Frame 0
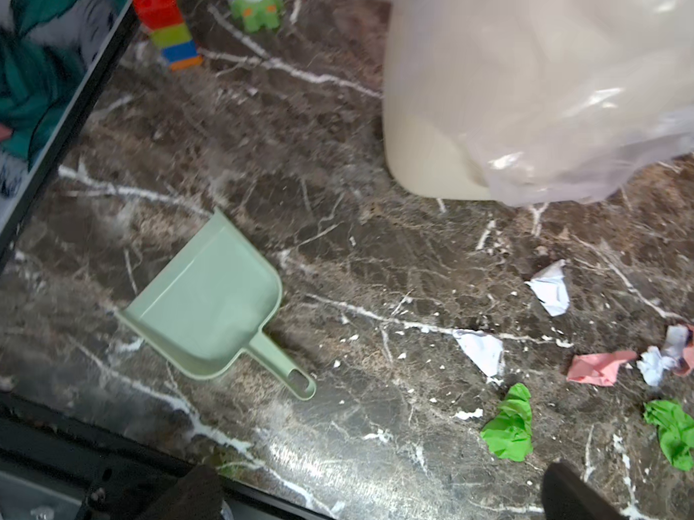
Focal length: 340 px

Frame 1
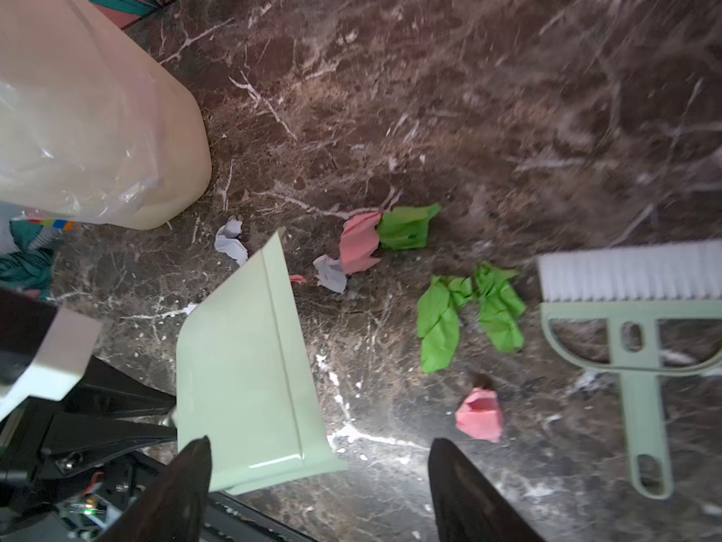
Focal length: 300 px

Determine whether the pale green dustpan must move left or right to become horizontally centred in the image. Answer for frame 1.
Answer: right
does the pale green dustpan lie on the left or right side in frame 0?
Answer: left
